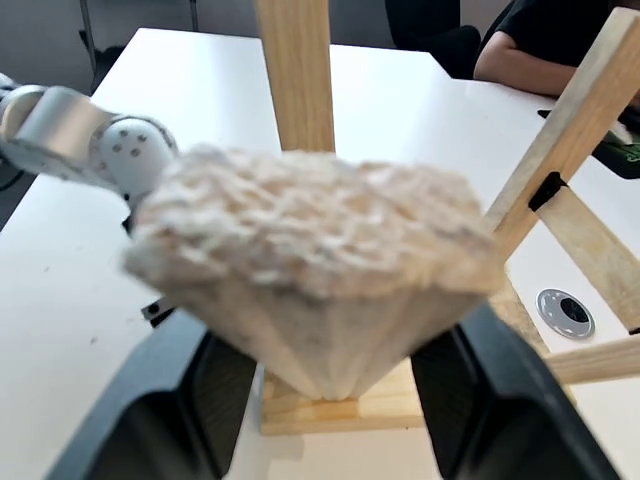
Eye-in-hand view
Distance to the spot at (102, 156) exceeds distance to the spot at (583, 146) by how much (mm)? Format: JSON
=> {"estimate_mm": 46}
distance camera the spot at (510, 212)
Give it in mm. Format: JSON
=> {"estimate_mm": 191}
Tell me the distance from the viewpoint to the spot at (6, 262). Give it in mm. Format: JSON
=> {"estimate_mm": 273}
Between the spot at (58, 300) and the spot at (488, 57), which is further from where the shot was taken? Format: JSON
=> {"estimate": "spot at (488, 57)"}
How far away from the viewer does the spot at (41, 288) sit (mm)? Format: JSON
=> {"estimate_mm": 260}
Quick check: how far is the spot at (583, 146) from the spot at (41, 288) (mm)? Format: JSON
=> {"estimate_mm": 407}
